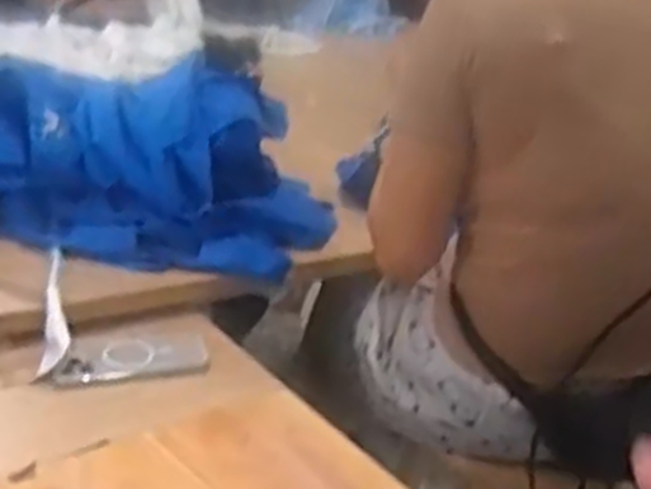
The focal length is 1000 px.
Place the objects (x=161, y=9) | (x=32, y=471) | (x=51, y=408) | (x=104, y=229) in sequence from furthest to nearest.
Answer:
(x=161, y=9) → (x=104, y=229) → (x=51, y=408) → (x=32, y=471)

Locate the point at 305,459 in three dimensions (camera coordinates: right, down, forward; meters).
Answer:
(-0.019, 0.194, 0.904)

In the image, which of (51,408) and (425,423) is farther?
(425,423)

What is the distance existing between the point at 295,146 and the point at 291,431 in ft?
2.980

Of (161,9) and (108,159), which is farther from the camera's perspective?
(161,9)

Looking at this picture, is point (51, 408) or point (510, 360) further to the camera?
point (510, 360)

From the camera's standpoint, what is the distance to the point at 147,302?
1.127 metres

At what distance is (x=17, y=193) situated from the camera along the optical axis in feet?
3.936

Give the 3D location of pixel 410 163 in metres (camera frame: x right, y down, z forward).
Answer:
(0.086, -0.082, 1.015)

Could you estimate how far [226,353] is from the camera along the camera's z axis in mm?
1051

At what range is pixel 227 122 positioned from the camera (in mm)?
1217

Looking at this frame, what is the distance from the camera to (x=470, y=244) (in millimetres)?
1025

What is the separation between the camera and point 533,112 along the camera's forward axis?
0.933 meters

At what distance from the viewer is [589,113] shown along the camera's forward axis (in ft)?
3.033

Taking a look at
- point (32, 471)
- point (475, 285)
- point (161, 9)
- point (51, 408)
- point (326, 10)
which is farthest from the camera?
point (326, 10)

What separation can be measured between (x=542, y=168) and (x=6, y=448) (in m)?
0.558

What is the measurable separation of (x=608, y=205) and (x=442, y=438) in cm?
34.6

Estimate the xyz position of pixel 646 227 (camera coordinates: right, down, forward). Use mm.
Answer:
(307, -16, 973)

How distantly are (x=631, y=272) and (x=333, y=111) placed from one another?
102.7 centimetres

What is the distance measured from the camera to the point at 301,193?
1.328 metres

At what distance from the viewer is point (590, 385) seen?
3.487ft

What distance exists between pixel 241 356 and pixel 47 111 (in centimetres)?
38.3

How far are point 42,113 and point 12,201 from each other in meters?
0.120
